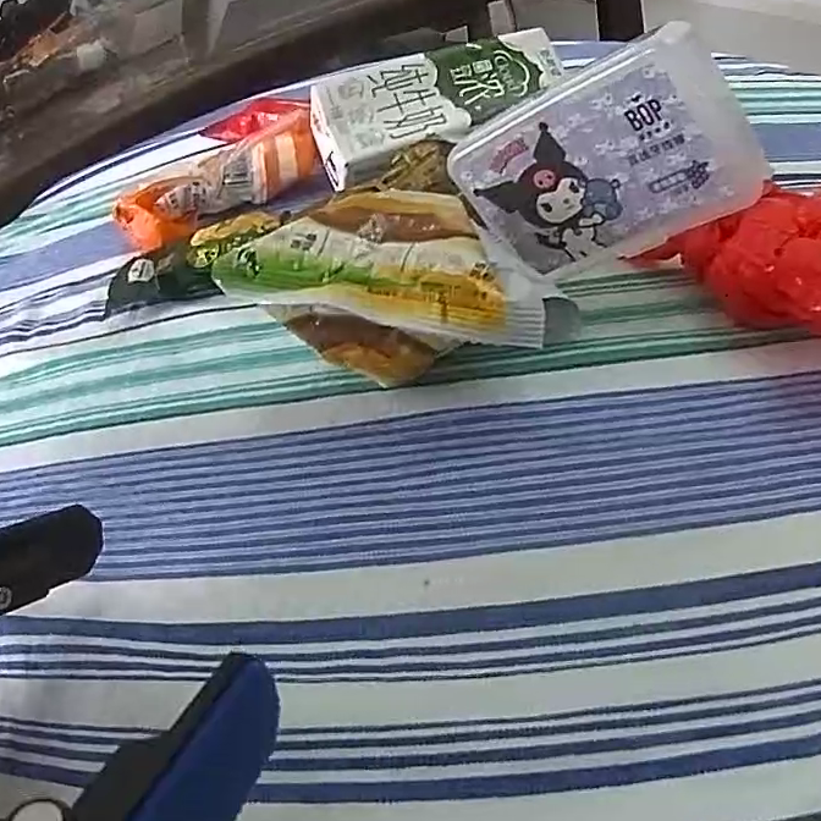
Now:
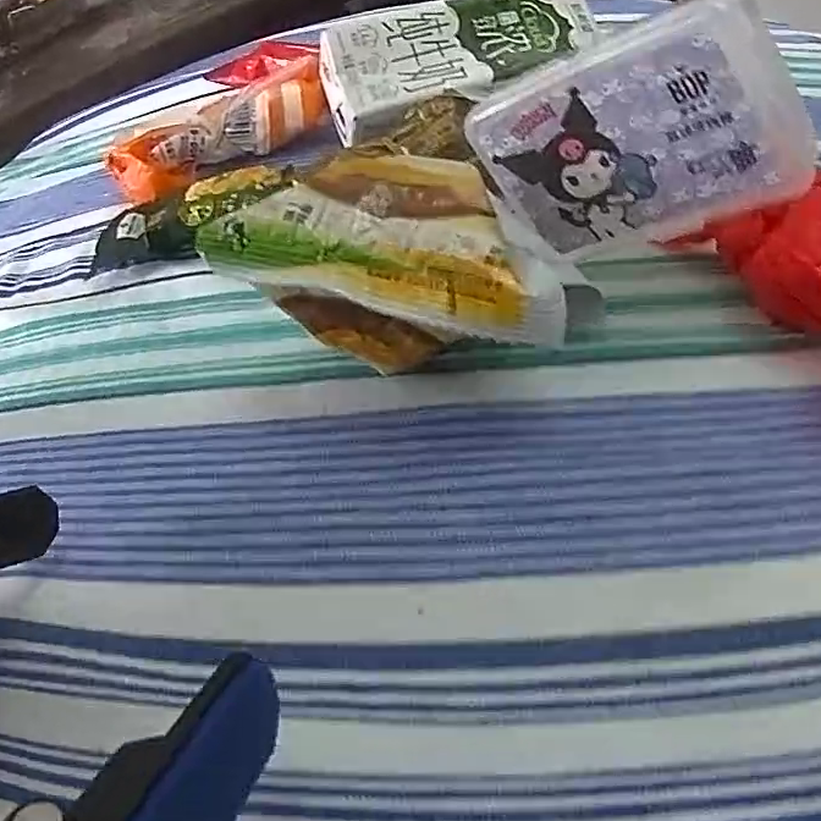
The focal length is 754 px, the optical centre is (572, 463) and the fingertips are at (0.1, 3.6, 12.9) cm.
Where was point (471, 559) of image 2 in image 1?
[471, 538]
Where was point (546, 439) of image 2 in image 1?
[534, 434]
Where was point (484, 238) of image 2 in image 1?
[469, 256]
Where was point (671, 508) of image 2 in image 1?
[650, 485]
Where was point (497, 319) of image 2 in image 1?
[483, 324]
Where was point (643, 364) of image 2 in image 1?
[619, 366]
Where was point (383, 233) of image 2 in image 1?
[380, 256]
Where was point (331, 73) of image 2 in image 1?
[322, 124]
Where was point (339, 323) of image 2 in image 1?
[343, 339]
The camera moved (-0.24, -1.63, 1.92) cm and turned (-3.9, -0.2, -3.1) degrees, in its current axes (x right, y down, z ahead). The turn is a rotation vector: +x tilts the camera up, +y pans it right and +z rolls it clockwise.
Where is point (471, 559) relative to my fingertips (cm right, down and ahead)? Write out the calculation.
Match in image 1: (471, 538)
Lens distortion: small
With the camera's turn undone = (471, 538) rotated by (3.9, 0.2, 3.1) degrees = (472, 481)
Parallax in y = 481 − 559 = -78 px
Pixels from centre = 481 − 463 = 18 px
Depth = (focal length × move down − pixels from centre × move ahead) ÷ parallax = (754 × (-1.63) − 18 × 1.92) ÷ (-78) = (-1229.02 − 34.56) ÷ (-78) = -1263.58 ÷ (-78) = 16.2 cm
Right of the camera = (x − centre x) × depth ÷ focal length = (471 − 572) × 16.2 ÷ 754 = -2.2 cm
Down from the camera = (y − centre y) × depth ÷ focal length = (559 − 463) × 16.2 ÷ 754 = 2.1 cm
From the fingertips = (right, down, depth) − fingertips = (-2.2, 2.1, 16.2) − (0.1, 3.6, 12.9) = (-2.3, -1.5, 3.3) cm
Between the fingers? no
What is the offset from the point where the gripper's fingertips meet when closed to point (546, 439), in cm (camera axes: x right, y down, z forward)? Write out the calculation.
Match in image 1: (534, 434)
Lens distortion: small
With the camera's turn undone = (534, 434) rotated by (3.9, 0.2, 3.1) degrees = (539, 380)
Parallax in y = 380 − 439 = -59 px
Pixels from centre = 380 − 463 = -83 px
Depth = (focal length × move down − pixels from centre × move ahead) ÷ parallax = (754 × (-1.63) − (-83) × 1.92) ÷ (-59) = (-1229.02 − (-159.36)) ÷ (-59) = -1069.66 ÷ (-59) = 18.1 cm
Right of the camera = (x − centre x) × depth ÷ focal length = (546 − 572) × 18.1 ÷ 754 = -0.6 cm
Down from the camera = (y − centre y) × depth ÷ focal length = (439 − 463) × 18.1 ÷ 754 = -0.6 cm
From the fingertips = (right, down, depth) − fingertips = (-0.6, -0.6, 18.1) − (0.1, 3.6, 12.9) = (-0.7, -4.2, 5.2) cm
Between the fingers? no
